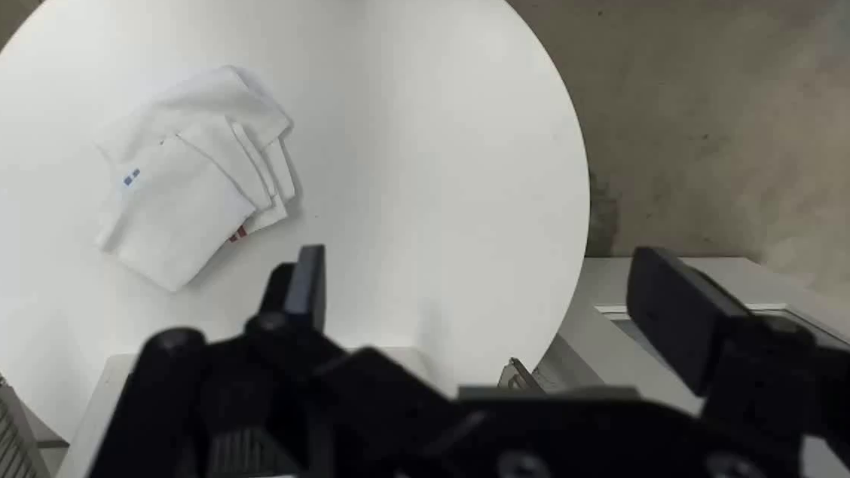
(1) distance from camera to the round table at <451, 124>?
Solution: 76.2cm.
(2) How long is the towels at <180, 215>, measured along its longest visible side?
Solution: 29.1cm.
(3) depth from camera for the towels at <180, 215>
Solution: 70.6cm.
